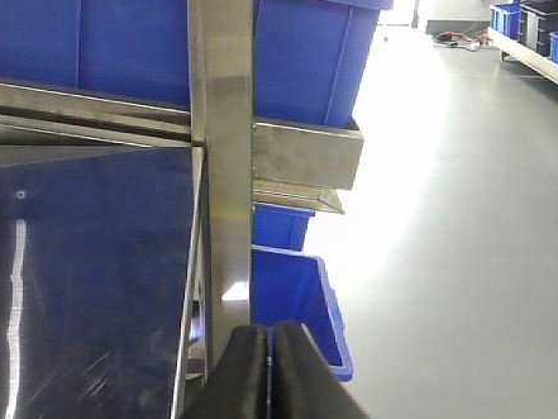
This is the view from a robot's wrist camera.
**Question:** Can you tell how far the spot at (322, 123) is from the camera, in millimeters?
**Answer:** 761mm

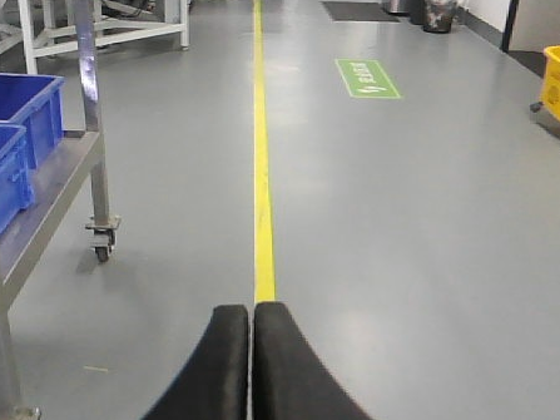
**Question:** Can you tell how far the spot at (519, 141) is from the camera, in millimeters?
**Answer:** 2872mm

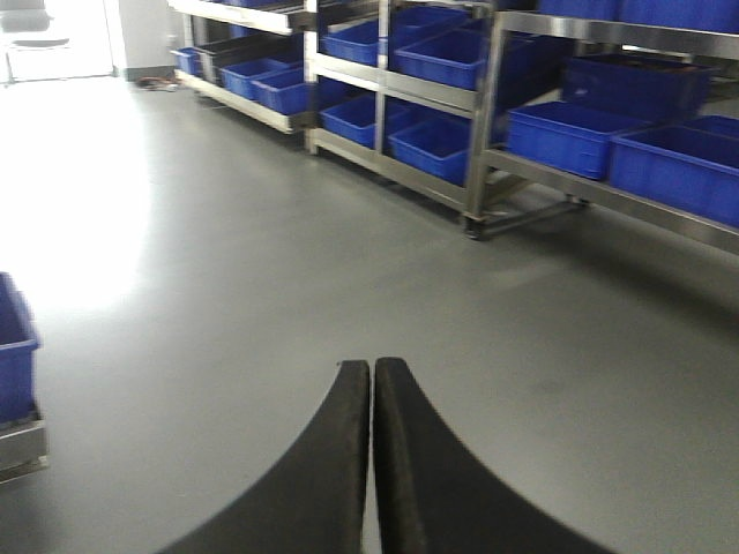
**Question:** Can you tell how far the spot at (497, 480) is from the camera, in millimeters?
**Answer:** 73mm

